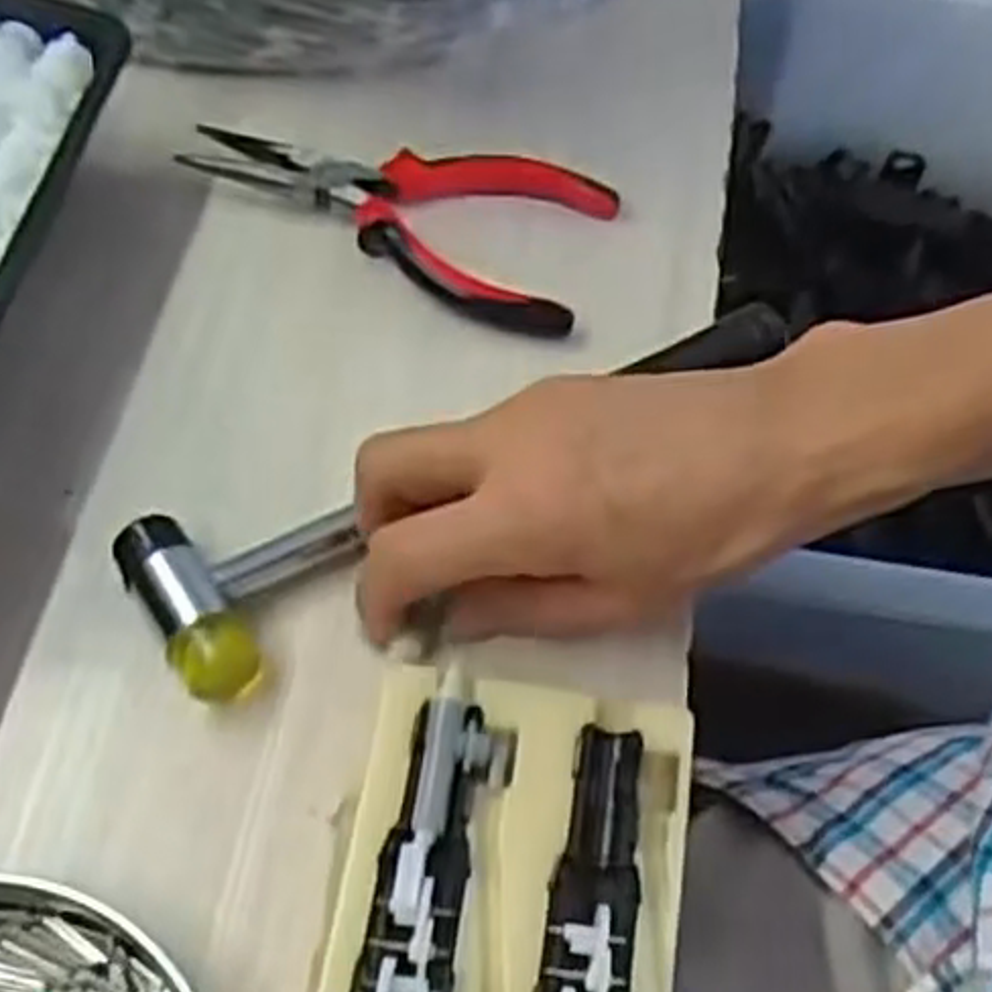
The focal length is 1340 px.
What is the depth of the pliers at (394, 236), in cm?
49.6
